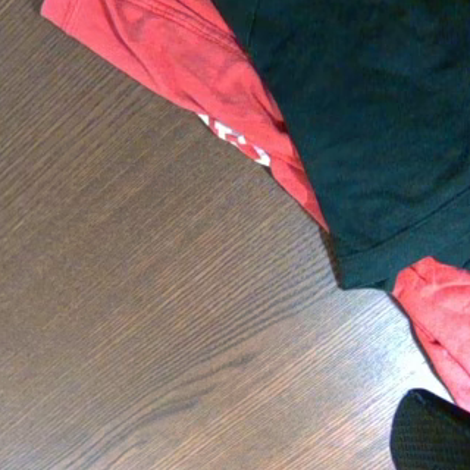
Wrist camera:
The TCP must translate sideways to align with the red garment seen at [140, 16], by 2.0 cm to the left.
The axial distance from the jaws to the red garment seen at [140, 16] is 24.3 cm.
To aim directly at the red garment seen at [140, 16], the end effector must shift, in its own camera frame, up.
